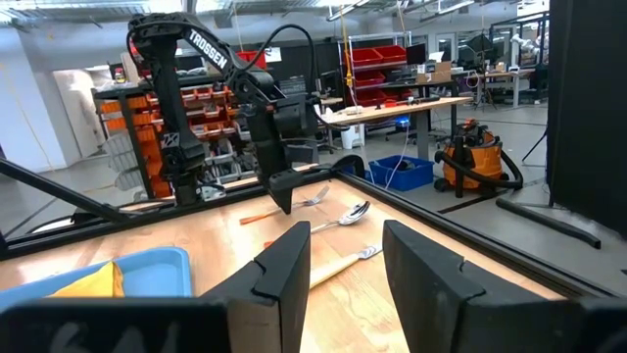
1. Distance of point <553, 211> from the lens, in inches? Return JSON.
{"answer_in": 81.1}
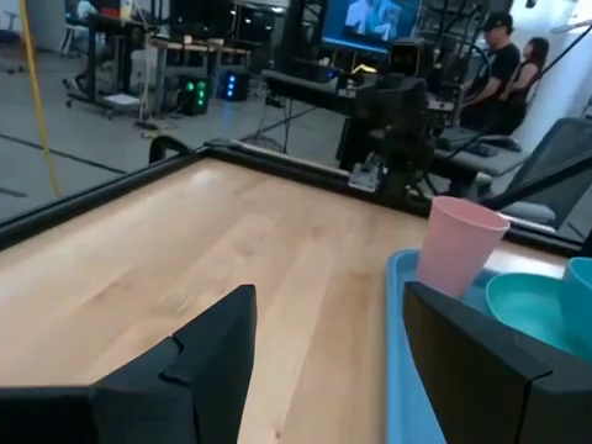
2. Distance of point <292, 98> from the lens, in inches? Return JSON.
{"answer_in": 49.5}
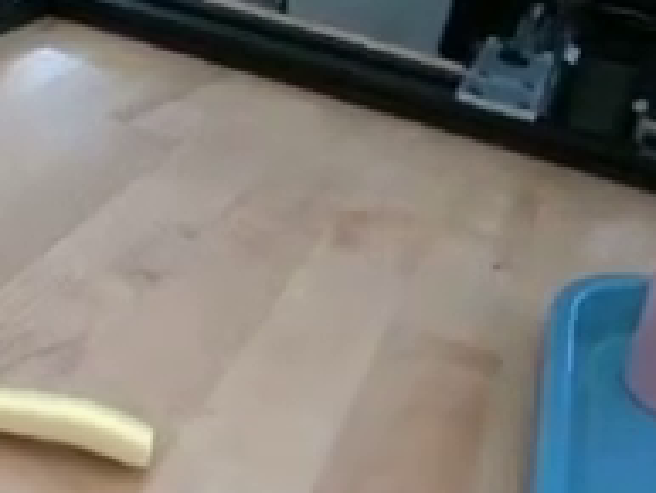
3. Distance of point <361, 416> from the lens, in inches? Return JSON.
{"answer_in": 15.9}
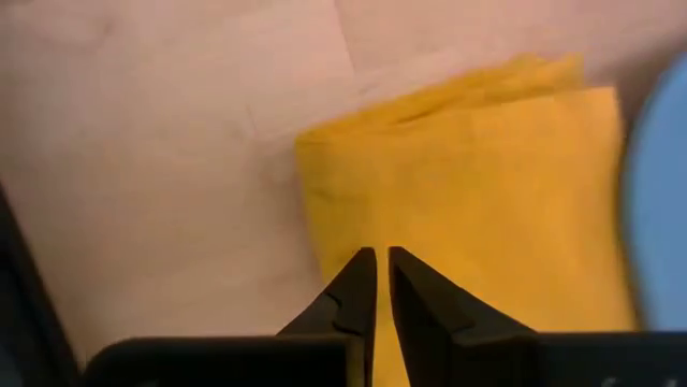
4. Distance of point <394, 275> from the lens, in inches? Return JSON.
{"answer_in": 3.7}
